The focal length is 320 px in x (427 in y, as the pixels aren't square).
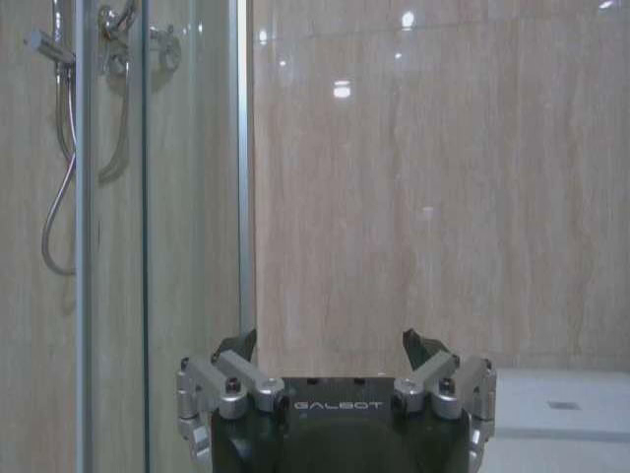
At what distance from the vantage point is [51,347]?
2.491ft

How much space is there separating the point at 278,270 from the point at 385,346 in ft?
0.94

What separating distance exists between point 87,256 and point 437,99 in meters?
0.73

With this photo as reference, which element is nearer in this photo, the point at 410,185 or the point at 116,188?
the point at 116,188

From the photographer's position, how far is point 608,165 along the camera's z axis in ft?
2.33

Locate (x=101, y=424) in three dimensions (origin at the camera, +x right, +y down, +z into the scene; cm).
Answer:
(-25.1, 15.5, 37.1)

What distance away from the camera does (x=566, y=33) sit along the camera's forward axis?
72.6 cm

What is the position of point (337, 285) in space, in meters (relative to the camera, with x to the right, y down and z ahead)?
(0.046, 0.070, 0.762)

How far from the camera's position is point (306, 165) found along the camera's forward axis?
78.2 centimetres

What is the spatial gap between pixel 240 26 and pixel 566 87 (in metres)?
0.77

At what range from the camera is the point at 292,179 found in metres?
0.78

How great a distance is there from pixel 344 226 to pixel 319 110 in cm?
22.2

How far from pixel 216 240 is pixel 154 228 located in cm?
21.9

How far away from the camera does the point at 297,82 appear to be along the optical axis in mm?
792

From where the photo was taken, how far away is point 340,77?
0.78 m

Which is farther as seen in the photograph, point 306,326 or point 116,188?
point 306,326

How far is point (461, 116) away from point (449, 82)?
6.8cm

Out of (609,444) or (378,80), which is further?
(378,80)

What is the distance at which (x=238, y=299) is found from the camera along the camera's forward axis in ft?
2.46

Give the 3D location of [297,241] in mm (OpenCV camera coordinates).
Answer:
(-49, -7, 776)

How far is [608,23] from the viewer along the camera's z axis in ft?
2.35
